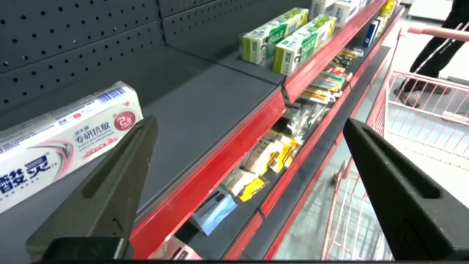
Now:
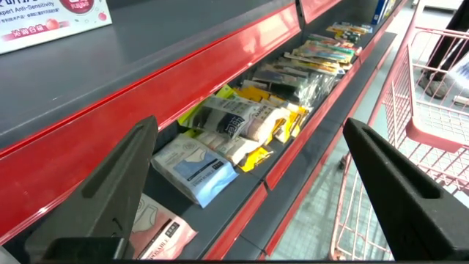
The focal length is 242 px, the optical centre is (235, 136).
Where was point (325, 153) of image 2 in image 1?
[318, 169]
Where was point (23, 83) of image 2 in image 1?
hidden
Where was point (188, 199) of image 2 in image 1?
[195, 227]
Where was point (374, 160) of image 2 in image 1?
on the gripper
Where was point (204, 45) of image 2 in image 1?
[213, 155]
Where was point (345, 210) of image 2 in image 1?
[335, 225]
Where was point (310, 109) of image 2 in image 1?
[301, 142]
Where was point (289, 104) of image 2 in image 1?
[282, 137]
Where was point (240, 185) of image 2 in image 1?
[239, 213]
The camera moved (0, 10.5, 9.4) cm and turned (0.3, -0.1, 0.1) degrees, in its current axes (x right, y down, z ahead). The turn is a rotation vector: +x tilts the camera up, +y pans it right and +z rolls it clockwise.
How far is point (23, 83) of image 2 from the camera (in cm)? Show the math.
Same point in image 1: hidden, so can't triangulate
Depth ≈ 16.3 cm
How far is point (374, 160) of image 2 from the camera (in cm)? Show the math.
Same point in image 1: it moves with the camera, so can't triangulate
Depth ≈ 9.9 cm
